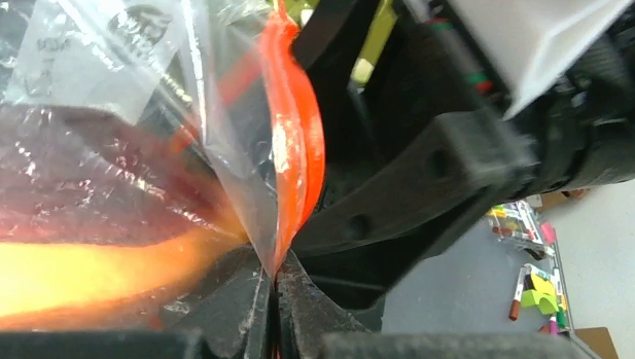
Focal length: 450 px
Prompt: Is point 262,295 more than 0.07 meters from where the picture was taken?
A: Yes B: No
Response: A: Yes

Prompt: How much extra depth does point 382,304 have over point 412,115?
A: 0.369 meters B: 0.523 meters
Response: A: 0.369 meters

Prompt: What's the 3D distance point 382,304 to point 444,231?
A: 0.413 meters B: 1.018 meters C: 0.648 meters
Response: A: 0.413 meters

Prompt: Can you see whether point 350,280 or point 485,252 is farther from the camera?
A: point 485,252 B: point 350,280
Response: A: point 485,252

